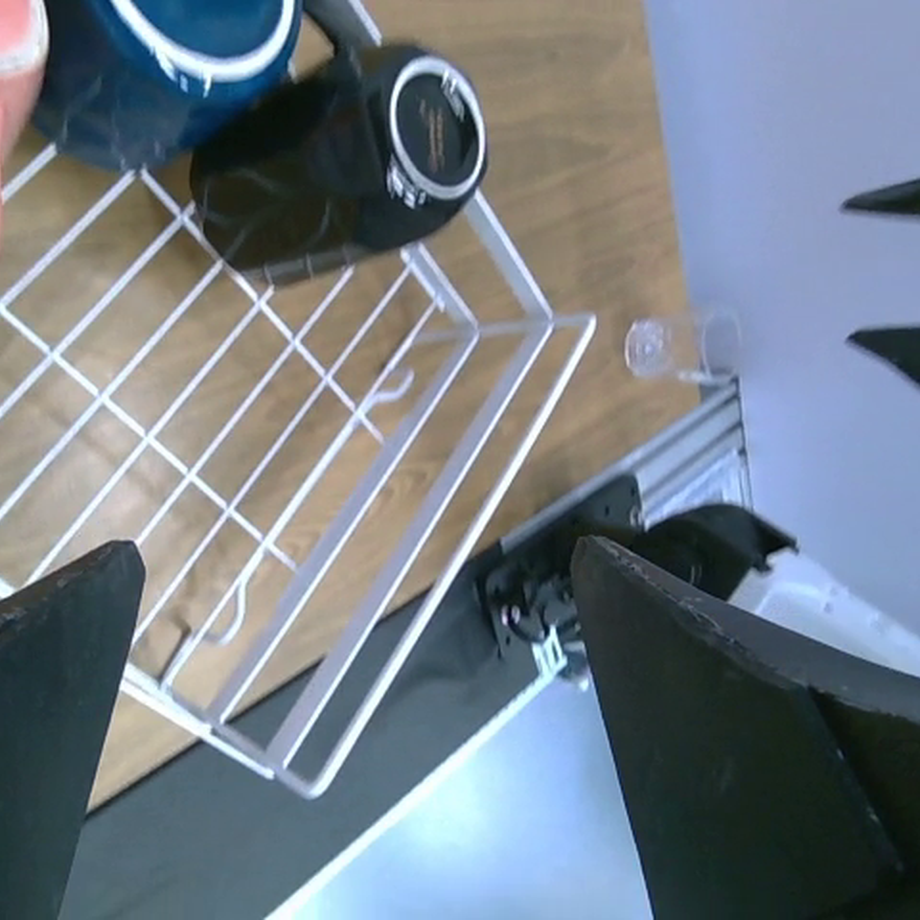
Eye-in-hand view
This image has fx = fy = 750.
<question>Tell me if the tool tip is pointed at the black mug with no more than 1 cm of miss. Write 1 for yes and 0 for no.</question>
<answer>0</answer>
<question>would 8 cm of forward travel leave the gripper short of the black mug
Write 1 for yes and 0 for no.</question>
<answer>1</answer>
